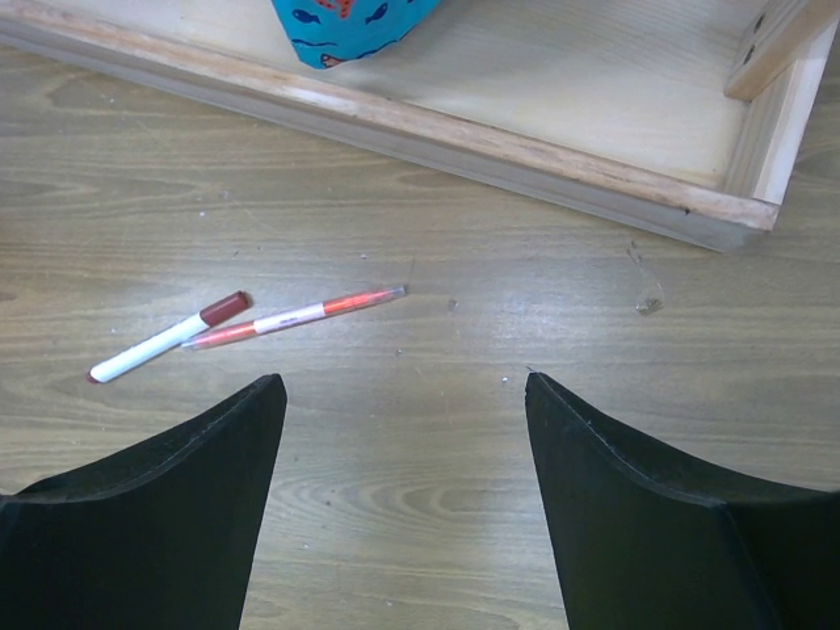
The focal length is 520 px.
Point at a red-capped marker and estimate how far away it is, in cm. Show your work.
Position in the image: (238, 302)
Edge pixels: (89, 380), (247, 297)
Size in the image = sqrt((247 - 89)^2 + (380 - 297)^2) = 178 px
Physical size: about 12.5 cm
Distance from the camera = focal length * physical size / size in the image = 520 * 12.5 / 178 = 36.5 cm
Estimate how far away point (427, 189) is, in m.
0.346
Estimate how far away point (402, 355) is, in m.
0.339
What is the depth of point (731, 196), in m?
0.274
